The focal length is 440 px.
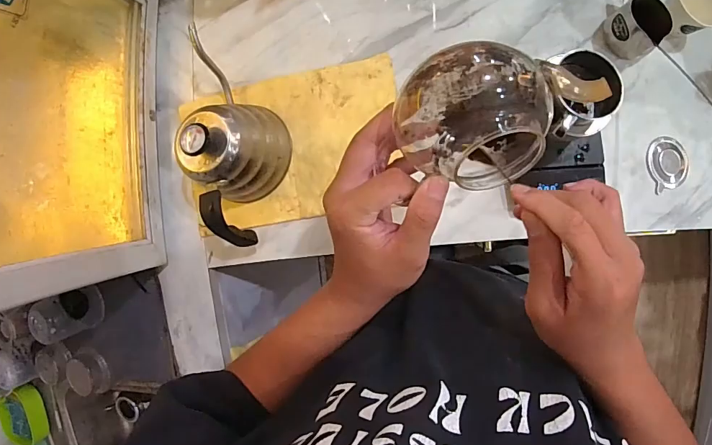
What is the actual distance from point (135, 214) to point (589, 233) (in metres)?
0.55

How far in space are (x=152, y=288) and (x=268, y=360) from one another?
35.8 cm

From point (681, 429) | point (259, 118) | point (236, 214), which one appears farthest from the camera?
point (236, 214)

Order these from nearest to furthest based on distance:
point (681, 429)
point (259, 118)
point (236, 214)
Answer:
point (681, 429)
point (259, 118)
point (236, 214)

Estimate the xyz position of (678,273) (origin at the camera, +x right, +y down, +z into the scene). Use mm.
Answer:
(1139, 137, 1265)

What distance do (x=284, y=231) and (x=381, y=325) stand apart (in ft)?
0.95

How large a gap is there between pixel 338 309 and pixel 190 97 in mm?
443

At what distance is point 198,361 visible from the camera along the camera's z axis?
0.63 meters

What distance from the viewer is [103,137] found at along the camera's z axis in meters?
0.49

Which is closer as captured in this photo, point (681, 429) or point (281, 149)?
point (681, 429)

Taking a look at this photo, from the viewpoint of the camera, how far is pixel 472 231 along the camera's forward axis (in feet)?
1.88

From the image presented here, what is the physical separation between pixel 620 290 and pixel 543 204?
6.6 cm

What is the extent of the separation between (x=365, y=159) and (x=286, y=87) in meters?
0.33

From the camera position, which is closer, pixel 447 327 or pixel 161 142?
pixel 447 327

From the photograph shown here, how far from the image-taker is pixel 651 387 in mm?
263

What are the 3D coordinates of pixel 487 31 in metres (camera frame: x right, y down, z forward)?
(0.173, -0.268, 0.551)

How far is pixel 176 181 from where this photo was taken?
624 millimetres

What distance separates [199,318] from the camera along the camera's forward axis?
62.1 cm

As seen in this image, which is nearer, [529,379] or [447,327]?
[529,379]

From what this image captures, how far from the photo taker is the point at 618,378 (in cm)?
25.2

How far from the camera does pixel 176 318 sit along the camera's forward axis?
2.075 ft

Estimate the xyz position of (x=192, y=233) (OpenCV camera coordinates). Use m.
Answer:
(-0.239, 0.011, 0.618)

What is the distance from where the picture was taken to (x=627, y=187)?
0.53 meters
